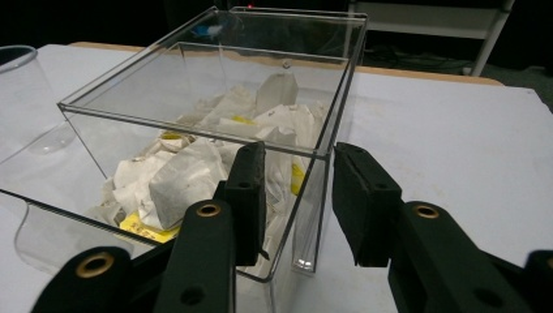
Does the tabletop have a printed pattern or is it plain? The tabletop is plain, with no printed pattern.
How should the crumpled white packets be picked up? Pinch one gently from the top of the pile, since they look thin and could tear.
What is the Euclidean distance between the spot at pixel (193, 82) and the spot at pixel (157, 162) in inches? About 4.2 inches.
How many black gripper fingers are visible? Two
